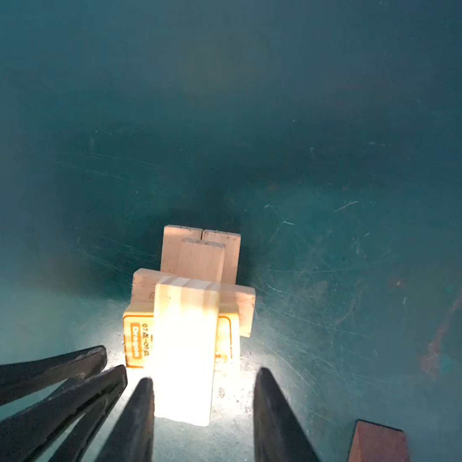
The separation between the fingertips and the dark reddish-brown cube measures 16.6 cm.
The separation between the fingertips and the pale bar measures 2.8 cm.
